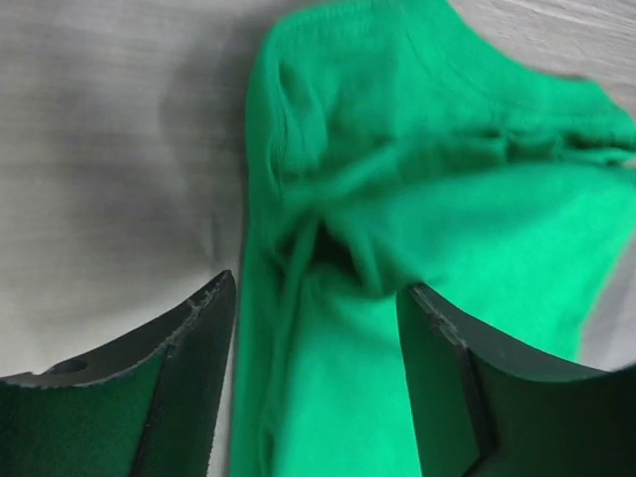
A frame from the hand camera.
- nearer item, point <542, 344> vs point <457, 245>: point <457, 245>
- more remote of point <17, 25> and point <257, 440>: point <257, 440>
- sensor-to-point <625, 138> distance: 0.247 meters
